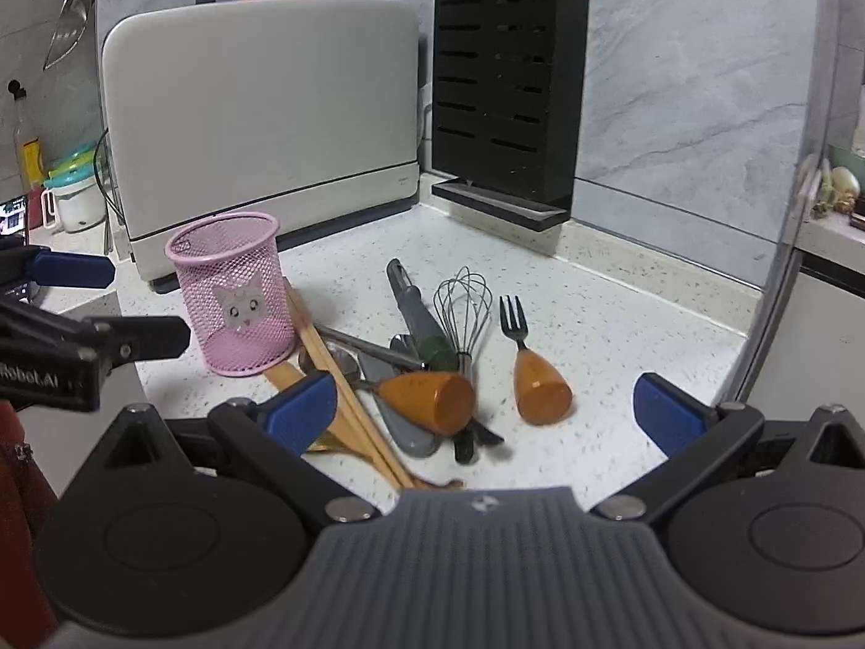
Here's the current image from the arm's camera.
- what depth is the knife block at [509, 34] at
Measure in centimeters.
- Around 39.2 centimeters.
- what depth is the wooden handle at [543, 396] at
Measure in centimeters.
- Around 26.6 centimeters.
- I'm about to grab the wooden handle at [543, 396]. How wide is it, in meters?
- Somewhere near 0.031 meters.
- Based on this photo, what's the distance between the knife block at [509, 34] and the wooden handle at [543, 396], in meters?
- Estimated: 0.318 meters.
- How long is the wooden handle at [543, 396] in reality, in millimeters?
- It comes to about 44 millimeters.
